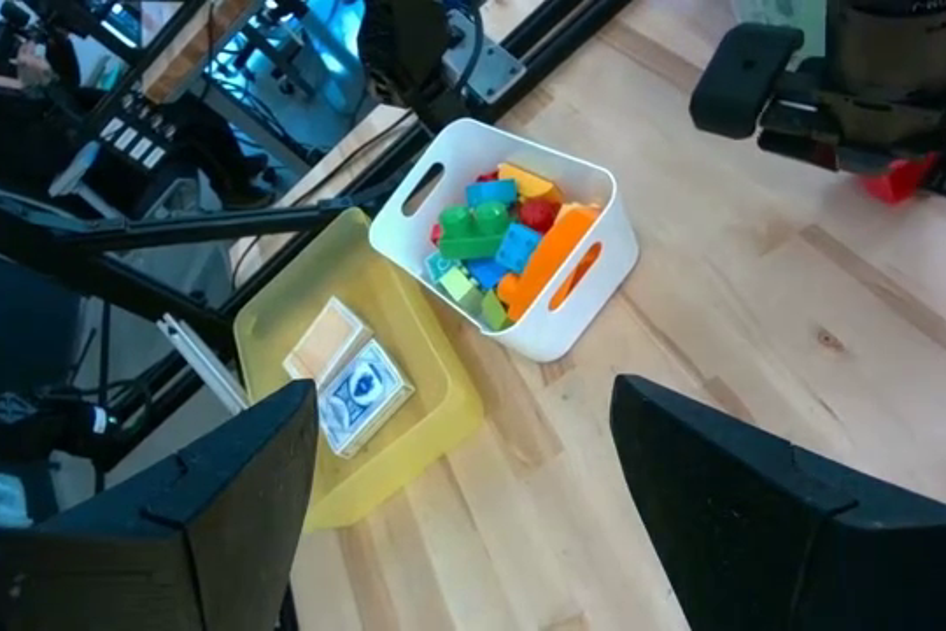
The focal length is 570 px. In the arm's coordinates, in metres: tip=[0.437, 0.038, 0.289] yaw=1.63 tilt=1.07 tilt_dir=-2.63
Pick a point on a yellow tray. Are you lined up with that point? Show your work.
Yellow tray: at (444, 412)
Spot straight below the gripper: (783, 570)
Gap right in the image ≈ -0.176 m
Gap up in the image ≈ 0.112 m
Image right, in the arm's axes = (cos(yaw), sin(yaw)) = (cos(1.63), sin(1.63)) = (-0.059, 0.998)
Image up, in the arm's axes = (-sin(yaw), cos(yaw)) = (-0.998, -0.059)
Move = gap right * image right + gap up * image up = -0.176 * (-0.059, 0.998) + 0.112 * (-0.998, -0.059) = (-0.101, -0.182) m
Target = tip + move = (0.437, 0.038) + (-0.101, -0.182) = (0.336, -0.144) m
Distance to move = sqrt((-0.101)^2 + (-0.182)^2) = 0.208 m
Lined up (within 0.02 m)? 0.208 >= 0.02, so no
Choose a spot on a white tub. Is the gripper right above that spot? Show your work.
White tub: at (575, 298)
Spot straight below the gripper: (783, 570)
Gap right in the image ≈ -0.072 m
Gap up in the image ≈ 0.177 m
Image right, in the arm's axes = (cos(yaw), sin(yaw)) = (cos(1.63), sin(1.63)) = (-0.059, 0.998)
Image up, in the arm's axes = (-sin(yaw), cos(yaw)) = (-0.998, -0.059)
Move = gap right * image right + gap up * image up = -0.072 * (-0.059, 0.998) + 0.177 * (-0.998, -0.059) = (-0.172, -0.082) m
Target = tip + move = (0.437, 0.038) + (-0.172, -0.082) = (0.265, -0.044) m
Distance to move = sqrt((-0.172)^2 + (-0.082)^2) = 0.191 m
Lined up (within 0.02 m)? 0.191 >= 0.02, so no
